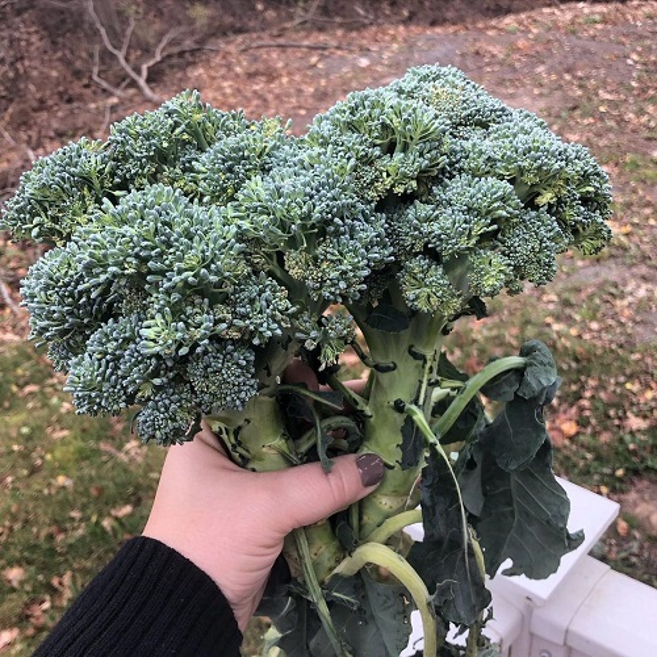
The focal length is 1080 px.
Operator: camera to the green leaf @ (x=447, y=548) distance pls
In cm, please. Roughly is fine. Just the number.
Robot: 57
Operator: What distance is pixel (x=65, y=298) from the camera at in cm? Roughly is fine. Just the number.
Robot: 50
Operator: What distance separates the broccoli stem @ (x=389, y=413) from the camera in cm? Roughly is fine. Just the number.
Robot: 58
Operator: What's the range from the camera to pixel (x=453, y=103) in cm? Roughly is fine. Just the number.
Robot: 55
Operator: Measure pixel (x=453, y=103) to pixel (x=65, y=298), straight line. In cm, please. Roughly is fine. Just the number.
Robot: 22
